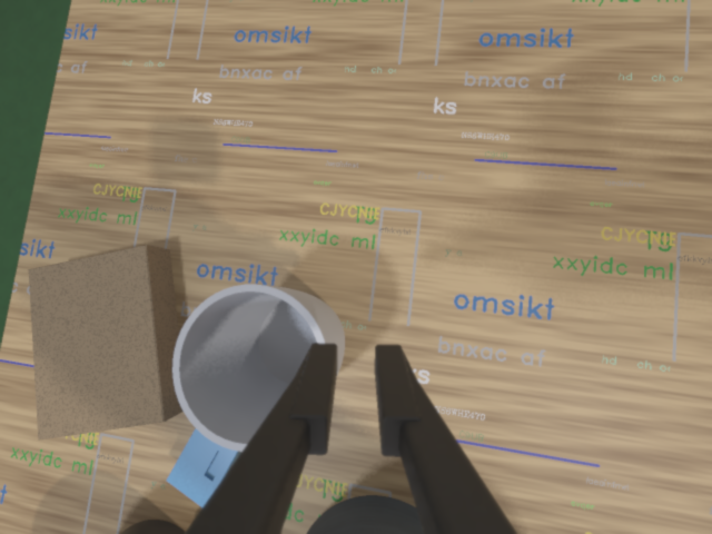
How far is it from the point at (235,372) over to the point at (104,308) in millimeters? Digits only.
120
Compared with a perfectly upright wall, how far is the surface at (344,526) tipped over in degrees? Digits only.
2
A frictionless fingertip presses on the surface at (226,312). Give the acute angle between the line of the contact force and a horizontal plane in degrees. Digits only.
1
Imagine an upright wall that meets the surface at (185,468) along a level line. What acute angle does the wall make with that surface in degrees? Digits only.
90
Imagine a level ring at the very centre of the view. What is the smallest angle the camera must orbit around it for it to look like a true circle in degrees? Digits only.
9
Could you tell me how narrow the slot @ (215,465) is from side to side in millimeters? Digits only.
8
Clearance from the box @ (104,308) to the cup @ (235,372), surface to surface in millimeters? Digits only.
60
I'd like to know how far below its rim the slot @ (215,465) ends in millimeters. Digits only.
3
